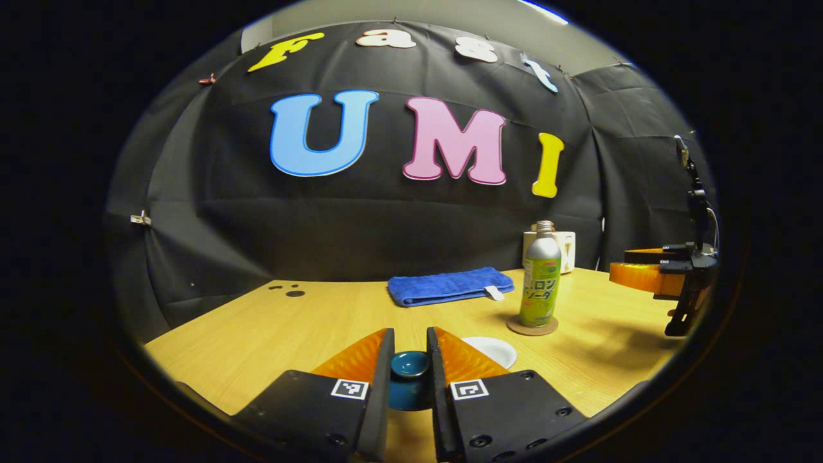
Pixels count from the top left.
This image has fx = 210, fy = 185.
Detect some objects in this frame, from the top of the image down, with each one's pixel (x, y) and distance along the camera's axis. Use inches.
- pink letter: [436, 124]; 21.7 in
- blue letter: [290, 154]; 18.4 in
- yellow letter: [545, 186]; 26.9 in
- white box: [566, 240]; 21.7 in
- green bottle: [542, 265]; 10.1 in
- blue towel: [406, 291]; 19.0 in
- white plate: [502, 352]; 6.5 in

